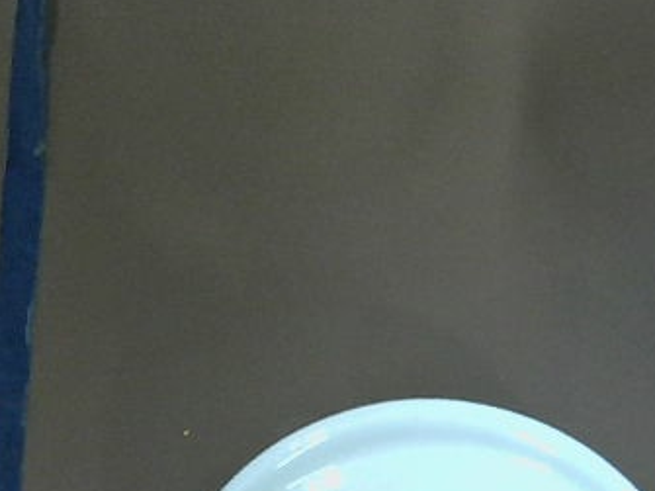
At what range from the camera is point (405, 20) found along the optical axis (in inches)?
8.08

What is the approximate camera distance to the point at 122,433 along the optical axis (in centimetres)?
21.5

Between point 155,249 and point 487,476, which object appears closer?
point 487,476

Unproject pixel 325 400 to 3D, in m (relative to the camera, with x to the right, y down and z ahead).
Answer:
(0.000, 0.036, 0.211)

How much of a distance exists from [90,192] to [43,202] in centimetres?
1.1

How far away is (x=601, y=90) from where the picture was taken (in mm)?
203

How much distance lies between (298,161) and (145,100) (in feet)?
0.122

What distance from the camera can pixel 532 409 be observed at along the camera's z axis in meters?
0.208

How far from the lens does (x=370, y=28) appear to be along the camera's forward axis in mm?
206

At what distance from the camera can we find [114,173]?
0.694 feet

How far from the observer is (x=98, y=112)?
0.692 feet

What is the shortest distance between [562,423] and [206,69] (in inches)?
4.53

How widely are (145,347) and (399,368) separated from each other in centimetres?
5.9

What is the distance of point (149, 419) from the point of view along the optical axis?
0.703 feet

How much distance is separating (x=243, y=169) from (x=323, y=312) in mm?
38

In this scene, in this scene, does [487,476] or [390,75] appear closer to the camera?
[487,476]

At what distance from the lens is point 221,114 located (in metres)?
0.209

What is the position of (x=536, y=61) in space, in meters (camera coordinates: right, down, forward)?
(0.047, -0.041, 0.204)

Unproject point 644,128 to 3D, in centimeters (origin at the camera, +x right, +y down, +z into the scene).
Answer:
(7.1, -2.6, 20.3)

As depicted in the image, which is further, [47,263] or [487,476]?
[47,263]

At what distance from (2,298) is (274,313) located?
0.063 meters
